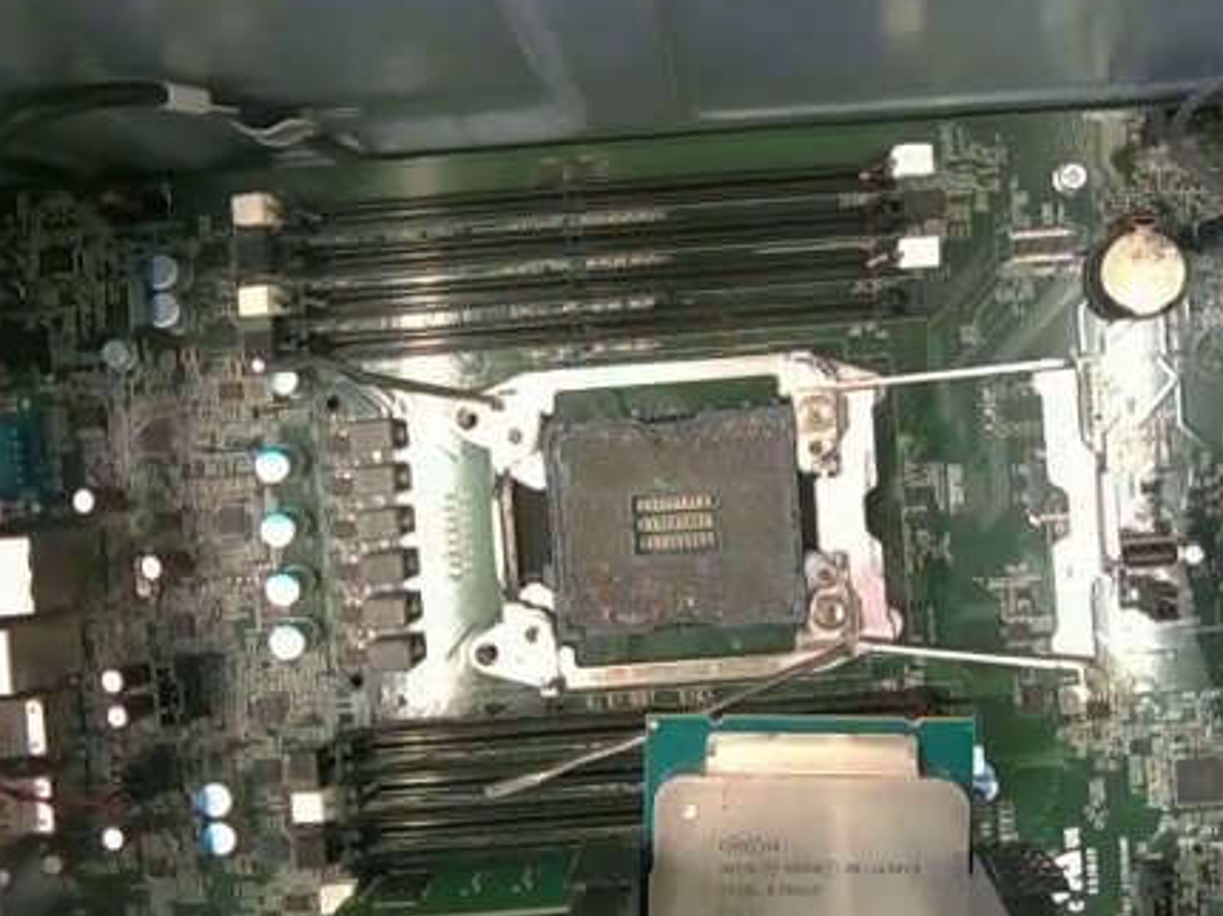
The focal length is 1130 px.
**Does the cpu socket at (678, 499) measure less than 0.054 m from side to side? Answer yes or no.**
No.

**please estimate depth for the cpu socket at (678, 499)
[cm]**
26.7 cm.

